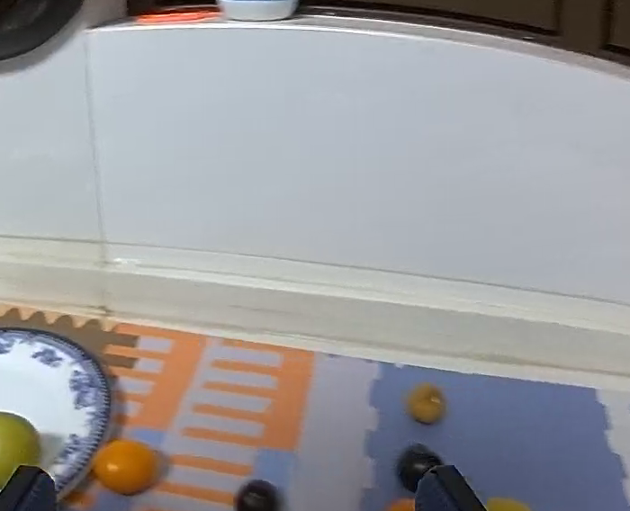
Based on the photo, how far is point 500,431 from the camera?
367mm

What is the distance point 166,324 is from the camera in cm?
45.3

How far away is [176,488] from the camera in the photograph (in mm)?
302

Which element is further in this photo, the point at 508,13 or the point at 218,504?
the point at 508,13

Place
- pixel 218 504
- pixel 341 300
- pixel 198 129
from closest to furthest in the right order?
pixel 218 504
pixel 198 129
pixel 341 300

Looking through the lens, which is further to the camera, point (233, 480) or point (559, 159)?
point (559, 159)

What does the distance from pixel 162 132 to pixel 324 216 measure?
14.0 cm

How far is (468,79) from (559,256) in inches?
6.23

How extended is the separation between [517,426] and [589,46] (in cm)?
31.2

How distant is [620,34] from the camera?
0.395 meters

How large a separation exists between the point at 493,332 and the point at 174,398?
257mm

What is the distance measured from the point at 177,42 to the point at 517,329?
0.344 meters

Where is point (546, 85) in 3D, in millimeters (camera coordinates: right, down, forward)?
(168, -124, 363)

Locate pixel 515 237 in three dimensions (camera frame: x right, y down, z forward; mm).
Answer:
(158, -16, 417)

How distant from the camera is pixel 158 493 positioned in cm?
29.6

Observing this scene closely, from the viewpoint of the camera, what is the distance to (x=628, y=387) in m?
0.413

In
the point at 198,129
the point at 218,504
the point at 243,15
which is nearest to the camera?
the point at 218,504

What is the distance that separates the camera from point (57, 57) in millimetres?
386

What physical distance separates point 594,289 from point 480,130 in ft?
0.550

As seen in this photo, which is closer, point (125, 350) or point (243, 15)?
point (243, 15)

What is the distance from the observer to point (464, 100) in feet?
1.236

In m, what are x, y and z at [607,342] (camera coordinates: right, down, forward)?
(0.255, 0.067, 0.428)

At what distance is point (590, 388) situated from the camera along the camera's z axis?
1.356 ft
